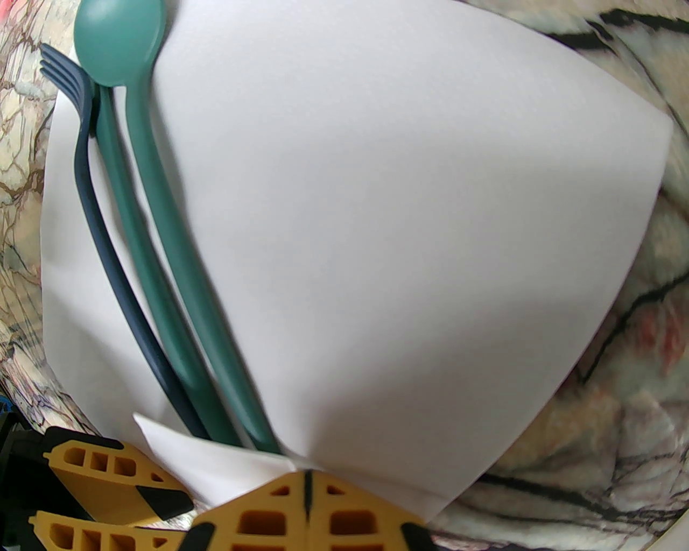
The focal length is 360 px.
Query: What's the camera depth reading for the point at (47, 100)?
[A] 122 mm
[B] 206 mm
[C] 347 mm
Result: [A]
Query: closest to cam between the point at (384, 438) and the point at (88, 255)?
[A] the point at (384, 438)
[B] the point at (88, 255)
Result: [A]
Query: How far apart, point to point, are the point at (155, 361) and the point at (47, 100)?
[A] 142 mm
[B] 287 mm
Result: [A]
Query: Estimate how far from the lens the point at (155, 361) is.
[A] 46 mm
[B] 100 mm
Result: [B]
Query: Tell me how far into the scene the point at (437, 403) sits, measured from the camera.
[A] 71 mm
[B] 50 mm
Result: [A]
Query: What depth does the camera see the point at (33, 446) at?
[A] 67 mm
[B] 104 mm
Result: [B]
Query: Can you estimate how far the point at (33, 446) is from the point at (384, 438)?
[A] 143 mm
[B] 67 mm
Result: [A]
Query: Tell me the distance from the camera to the point at (124, 471).
[A] 71 mm
[B] 374 mm
[C] 123 mm
[D] 215 mm
Result: [C]
